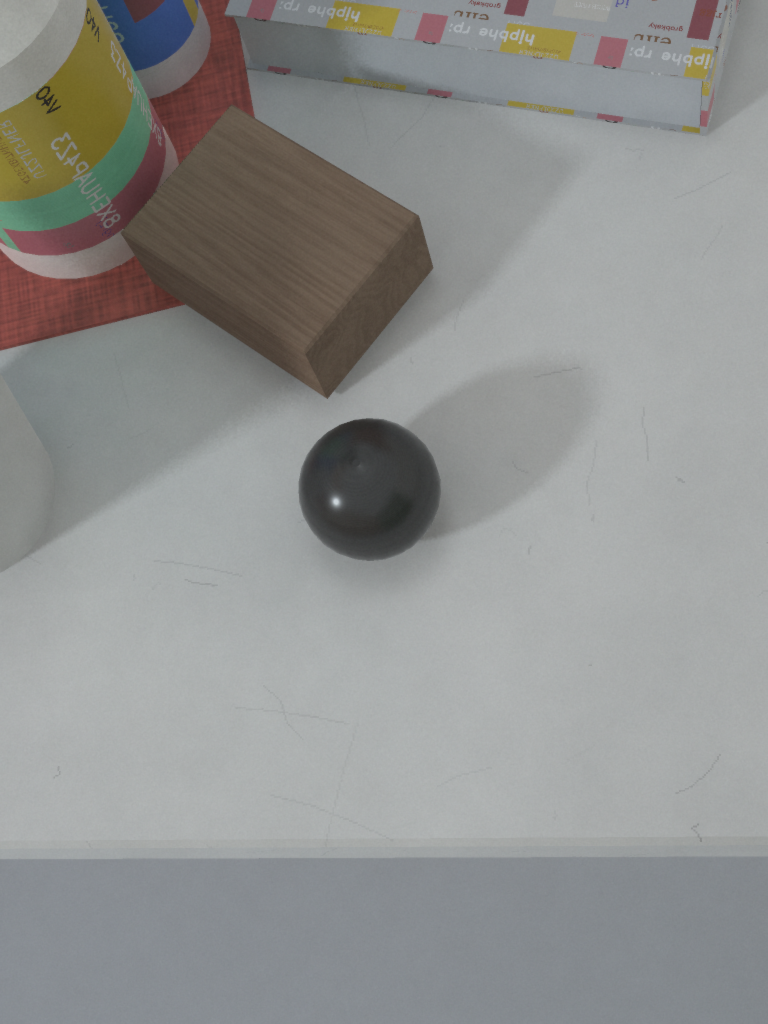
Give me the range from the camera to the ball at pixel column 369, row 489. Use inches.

About 15.3 in

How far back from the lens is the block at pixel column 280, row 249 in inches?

About 16.7 in

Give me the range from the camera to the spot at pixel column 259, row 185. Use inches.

About 17.0 in

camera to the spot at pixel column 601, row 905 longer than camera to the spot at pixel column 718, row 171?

Yes

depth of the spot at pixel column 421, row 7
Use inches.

About 17.8 in

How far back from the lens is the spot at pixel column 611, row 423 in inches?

About 16.7 in

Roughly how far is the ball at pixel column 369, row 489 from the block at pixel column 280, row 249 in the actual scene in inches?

About 3.3 in

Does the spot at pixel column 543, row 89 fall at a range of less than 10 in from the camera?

No

